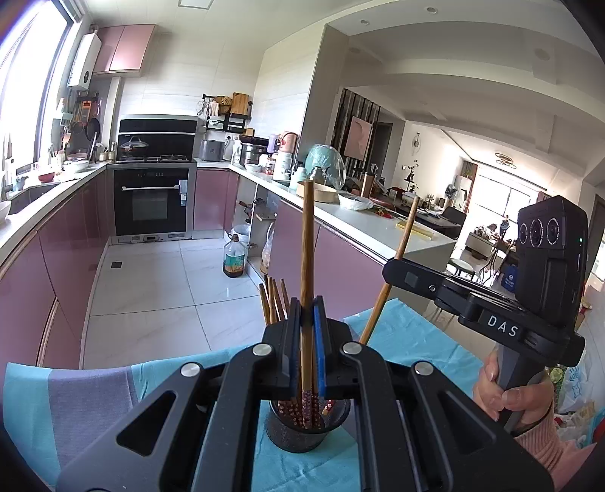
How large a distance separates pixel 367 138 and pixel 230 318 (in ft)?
11.20

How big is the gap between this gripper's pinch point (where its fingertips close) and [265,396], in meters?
0.07

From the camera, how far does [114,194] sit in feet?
5.05

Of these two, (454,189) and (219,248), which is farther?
(454,189)

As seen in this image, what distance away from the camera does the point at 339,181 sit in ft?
5.24

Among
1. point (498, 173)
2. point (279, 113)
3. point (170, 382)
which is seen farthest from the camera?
point (498, 173)

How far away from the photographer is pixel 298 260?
48.78 inches

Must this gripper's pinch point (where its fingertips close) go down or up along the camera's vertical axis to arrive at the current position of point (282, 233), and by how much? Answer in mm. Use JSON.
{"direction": "up", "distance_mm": 95}

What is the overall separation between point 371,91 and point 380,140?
106.5cm

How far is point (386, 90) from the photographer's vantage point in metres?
2.85

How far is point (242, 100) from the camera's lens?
2.27m

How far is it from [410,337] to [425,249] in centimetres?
51.8

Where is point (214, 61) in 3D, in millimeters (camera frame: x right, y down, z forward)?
(-1019, -2045, 1869)

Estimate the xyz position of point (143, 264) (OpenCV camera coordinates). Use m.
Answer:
(-1.335, 0.172, 1.580)

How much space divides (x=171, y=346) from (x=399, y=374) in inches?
51.68

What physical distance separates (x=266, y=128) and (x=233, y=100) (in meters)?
0.69

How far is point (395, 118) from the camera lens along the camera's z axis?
12.677ft

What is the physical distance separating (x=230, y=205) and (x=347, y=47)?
73.84 inches

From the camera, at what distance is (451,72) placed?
4.540 ft

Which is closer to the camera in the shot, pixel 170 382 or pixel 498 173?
pixel 170 382

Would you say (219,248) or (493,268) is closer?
(219,248)

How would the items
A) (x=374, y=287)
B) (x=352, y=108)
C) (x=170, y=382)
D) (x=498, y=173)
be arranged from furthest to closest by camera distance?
(x=498, y=173)
(x=352, y=108)
(x=374, y=287)
(x=170, y=382)

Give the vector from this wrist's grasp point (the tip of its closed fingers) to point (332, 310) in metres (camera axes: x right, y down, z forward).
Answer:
(0.125, 0.267, 0.881)

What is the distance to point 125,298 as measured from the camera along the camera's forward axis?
1186 millimetres

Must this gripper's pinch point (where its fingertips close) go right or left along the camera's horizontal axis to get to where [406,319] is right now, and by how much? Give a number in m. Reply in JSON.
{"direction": "right", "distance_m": 0.248}

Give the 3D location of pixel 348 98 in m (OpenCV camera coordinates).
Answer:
(0.678, -2.267, 3.096)

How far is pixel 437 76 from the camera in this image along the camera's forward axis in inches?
61.31
